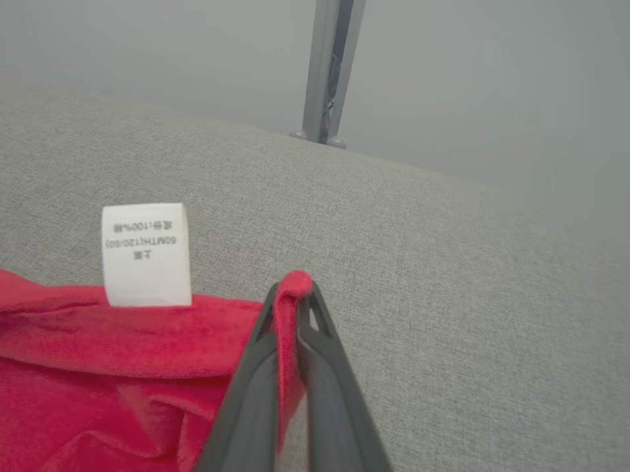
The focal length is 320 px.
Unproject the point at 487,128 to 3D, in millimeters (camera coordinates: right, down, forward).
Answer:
(285, -179, 572)

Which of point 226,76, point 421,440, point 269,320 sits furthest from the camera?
point 226,76

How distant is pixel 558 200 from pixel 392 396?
0.624m

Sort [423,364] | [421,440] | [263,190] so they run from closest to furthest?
[421,440], [423,364], [263,190]

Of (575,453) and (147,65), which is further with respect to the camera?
(147,65)

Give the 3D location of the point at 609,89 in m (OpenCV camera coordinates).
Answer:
(0.427, -0.212, 0.499)

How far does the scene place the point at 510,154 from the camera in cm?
58.8

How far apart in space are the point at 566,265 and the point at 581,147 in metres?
0.409

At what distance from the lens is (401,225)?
0.257 metres

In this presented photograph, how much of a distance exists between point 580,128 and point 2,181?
729mm

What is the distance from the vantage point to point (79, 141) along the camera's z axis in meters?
0.273

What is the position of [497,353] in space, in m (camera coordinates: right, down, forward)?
(0.104, 0.067, 0.186)

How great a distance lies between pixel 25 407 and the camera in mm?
118

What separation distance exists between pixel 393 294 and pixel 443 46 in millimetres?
471

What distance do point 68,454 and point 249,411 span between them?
0.111 metres

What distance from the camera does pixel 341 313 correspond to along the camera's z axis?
183mm

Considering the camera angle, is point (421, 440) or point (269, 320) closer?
point (269, 320)

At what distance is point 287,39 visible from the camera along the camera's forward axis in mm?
552

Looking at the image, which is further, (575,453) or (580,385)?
(580,385)

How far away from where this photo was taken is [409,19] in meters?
0.507

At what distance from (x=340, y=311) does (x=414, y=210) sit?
0.438ft

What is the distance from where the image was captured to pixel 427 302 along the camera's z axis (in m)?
0.203

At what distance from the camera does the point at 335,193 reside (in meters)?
0.278
